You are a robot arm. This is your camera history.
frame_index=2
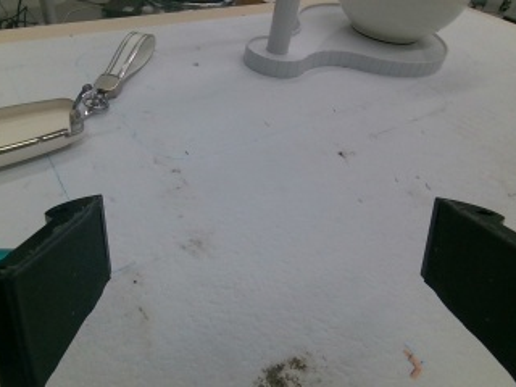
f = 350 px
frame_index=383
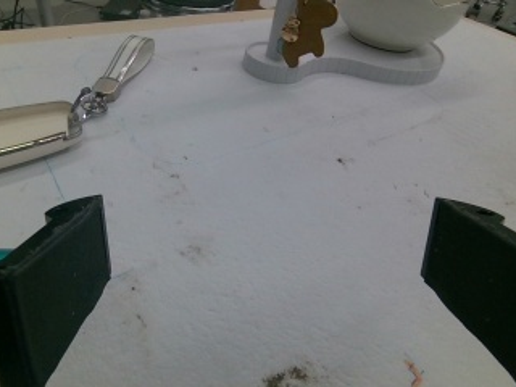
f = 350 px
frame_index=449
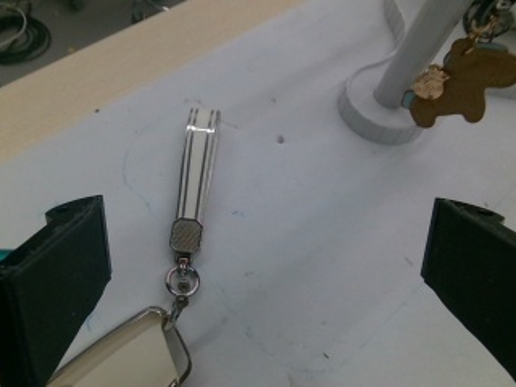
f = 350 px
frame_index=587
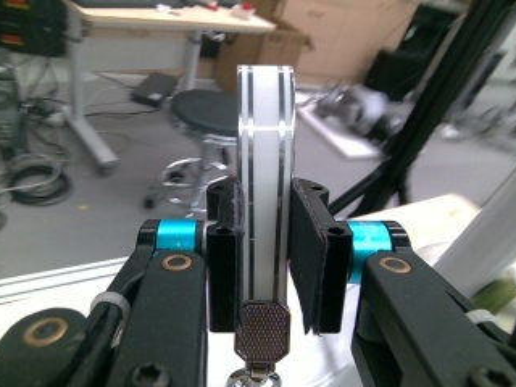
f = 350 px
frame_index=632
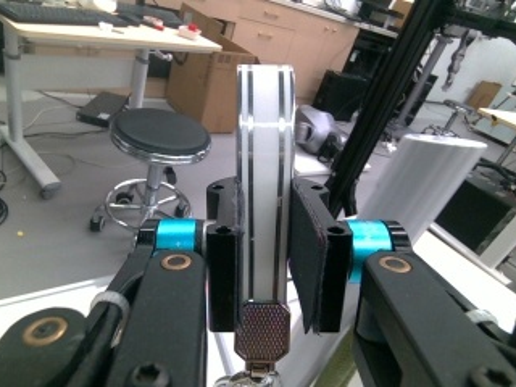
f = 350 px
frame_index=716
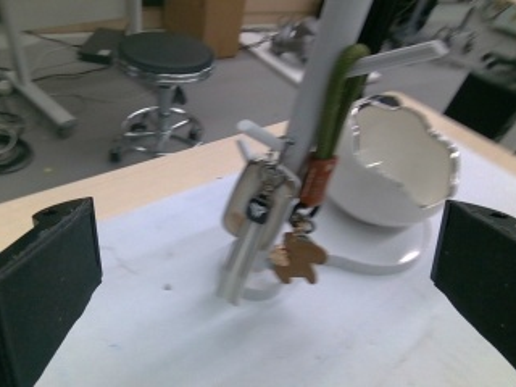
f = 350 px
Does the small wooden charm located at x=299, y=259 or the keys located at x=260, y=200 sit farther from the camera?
the small wooden charm

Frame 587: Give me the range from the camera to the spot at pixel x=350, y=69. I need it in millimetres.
3049 mm

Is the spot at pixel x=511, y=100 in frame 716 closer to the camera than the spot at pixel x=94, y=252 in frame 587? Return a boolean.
false

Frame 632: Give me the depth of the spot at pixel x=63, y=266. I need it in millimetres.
1060 mm

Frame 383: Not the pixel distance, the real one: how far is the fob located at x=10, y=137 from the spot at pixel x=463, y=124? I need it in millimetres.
348 mm

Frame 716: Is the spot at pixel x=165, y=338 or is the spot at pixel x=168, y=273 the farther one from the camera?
the spot at pixel x=168, y=273

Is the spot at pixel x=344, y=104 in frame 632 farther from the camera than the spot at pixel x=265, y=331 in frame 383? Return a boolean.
true

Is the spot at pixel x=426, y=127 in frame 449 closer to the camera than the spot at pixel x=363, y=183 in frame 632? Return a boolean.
true

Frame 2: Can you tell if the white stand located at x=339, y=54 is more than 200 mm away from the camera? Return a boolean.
true

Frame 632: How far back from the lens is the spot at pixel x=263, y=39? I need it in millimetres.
2632 mm

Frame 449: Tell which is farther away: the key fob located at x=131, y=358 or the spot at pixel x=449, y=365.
the spot at pixel x=449, y=365

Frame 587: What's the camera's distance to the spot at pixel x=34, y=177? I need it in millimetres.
1242 mm

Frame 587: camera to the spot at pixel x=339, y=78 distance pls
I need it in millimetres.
3041 mm

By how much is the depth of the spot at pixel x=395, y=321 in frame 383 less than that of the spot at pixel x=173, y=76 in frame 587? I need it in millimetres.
2086 mm

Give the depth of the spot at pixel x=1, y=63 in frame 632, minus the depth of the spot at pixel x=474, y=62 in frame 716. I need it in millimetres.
-1311 mm

